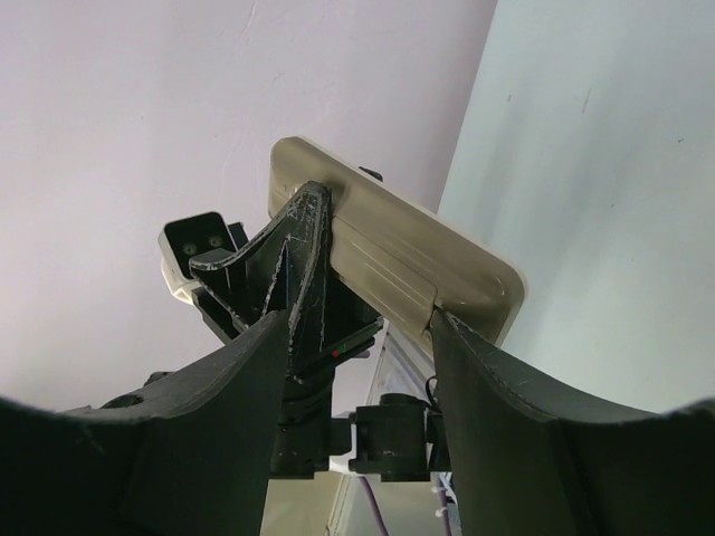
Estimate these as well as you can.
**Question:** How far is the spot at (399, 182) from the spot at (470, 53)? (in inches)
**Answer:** Roughly 8.9 in.

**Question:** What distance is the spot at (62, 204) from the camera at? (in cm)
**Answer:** Roughly 59.0 cm.

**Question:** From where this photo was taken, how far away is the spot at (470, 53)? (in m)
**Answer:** Approximately 0.676 m.

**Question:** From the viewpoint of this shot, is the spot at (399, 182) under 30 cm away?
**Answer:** no

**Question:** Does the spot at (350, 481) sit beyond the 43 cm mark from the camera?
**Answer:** yes

